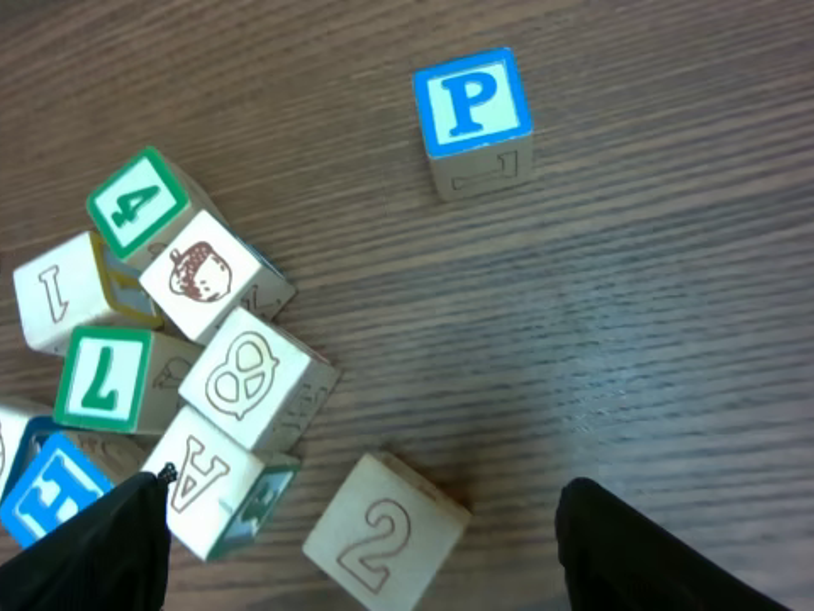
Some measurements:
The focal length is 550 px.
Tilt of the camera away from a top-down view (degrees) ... 18
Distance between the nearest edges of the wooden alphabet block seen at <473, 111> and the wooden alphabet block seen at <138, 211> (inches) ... 2.9
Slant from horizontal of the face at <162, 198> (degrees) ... 1
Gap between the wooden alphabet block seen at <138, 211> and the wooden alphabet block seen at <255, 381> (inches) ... 1.4
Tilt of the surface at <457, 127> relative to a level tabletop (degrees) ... 1
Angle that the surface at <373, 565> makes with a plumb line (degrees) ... 89
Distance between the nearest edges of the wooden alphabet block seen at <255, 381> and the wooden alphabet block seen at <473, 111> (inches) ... 2.4
